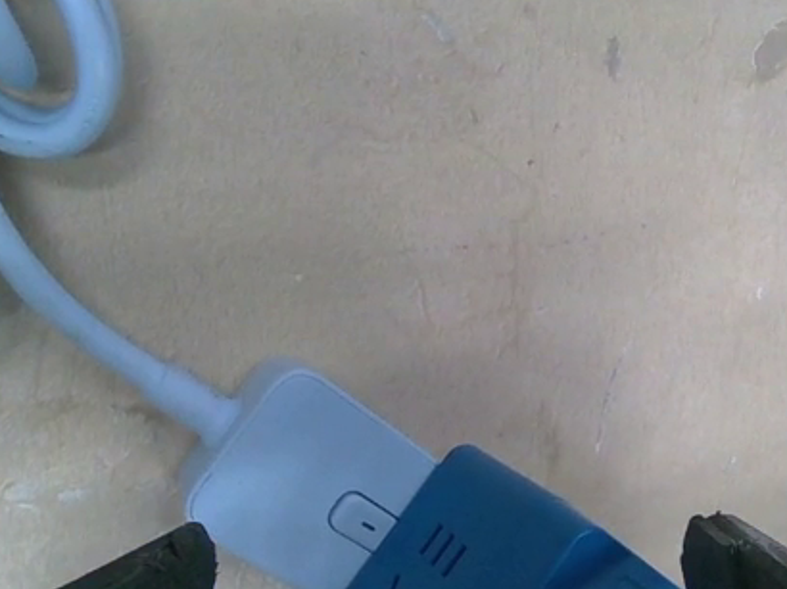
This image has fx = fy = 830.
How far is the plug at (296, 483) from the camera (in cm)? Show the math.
Physical size ≈ 4.2 cm
Edges: (242, 557), (356, 403)
Size in the image = √((356 − 242)² + (557 − 403)²) = 192 px
Distance = focal length × physical size ÷ size in the image = 830 × 4.2 ÷ 192 = 18.2 cm
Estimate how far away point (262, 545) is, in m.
0.182
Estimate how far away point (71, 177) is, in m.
0.176
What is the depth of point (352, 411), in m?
0.190
